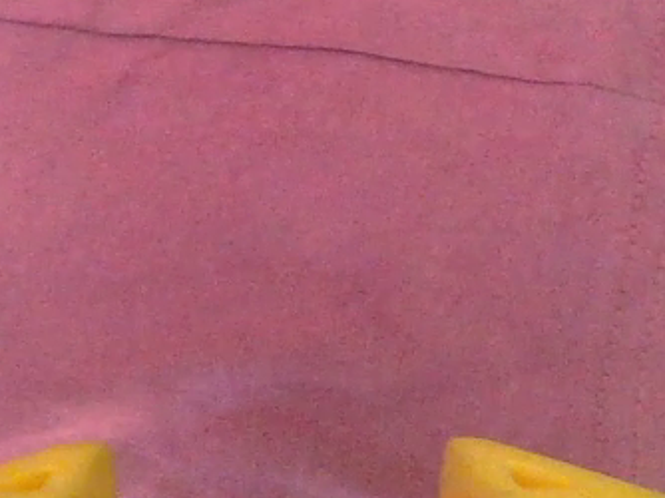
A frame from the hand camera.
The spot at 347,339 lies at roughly 14.4 cm from the camera.
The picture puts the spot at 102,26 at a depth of 14.3 cm.
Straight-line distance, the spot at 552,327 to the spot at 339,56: 6.3 cm.
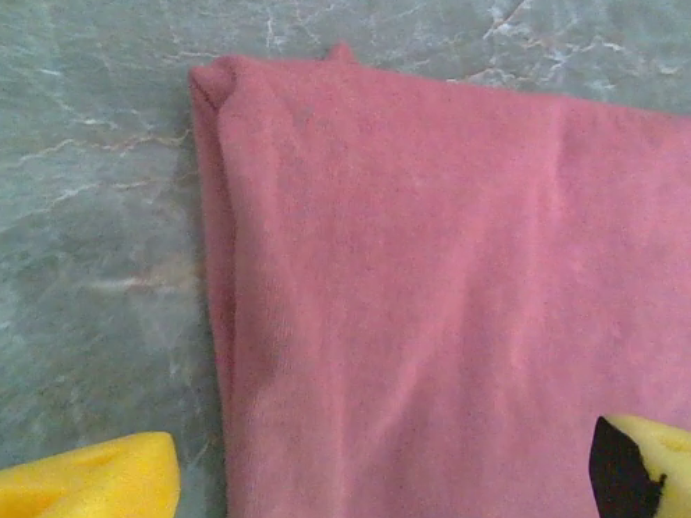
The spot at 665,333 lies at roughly 18.9 cm from the camera.
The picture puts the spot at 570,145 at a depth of 17.1 cm.
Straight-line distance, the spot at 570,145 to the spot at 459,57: 4.6 cm.
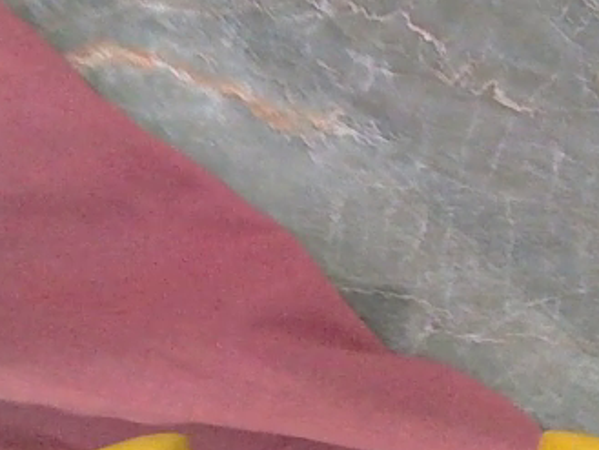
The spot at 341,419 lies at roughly 19.0 cm from the camera.
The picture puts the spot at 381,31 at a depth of 20.7 cm.
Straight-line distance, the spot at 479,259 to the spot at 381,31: 7.2 cm.
